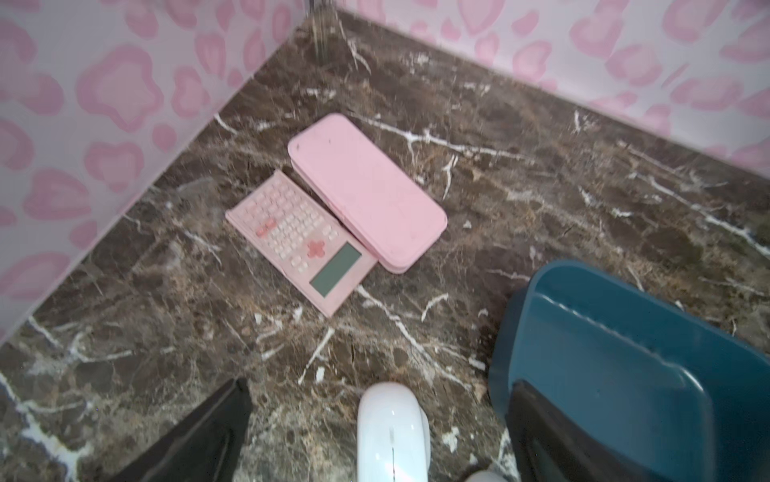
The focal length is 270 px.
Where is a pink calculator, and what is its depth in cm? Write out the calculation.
Pixel: (299, 242)
Opposite edges: (252, 192), (353, 289)
Span in pixels = sqrt((353 - 252)**2 + (289 - 192)**2) = 140 px
Real span ~ 15.9 cm
Distance = focal length * real span / span in pixels = 270 * 15.9 / 140 = 30.7 cm
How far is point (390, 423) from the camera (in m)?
0.220
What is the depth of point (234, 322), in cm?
27.3
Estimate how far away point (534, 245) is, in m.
0.337
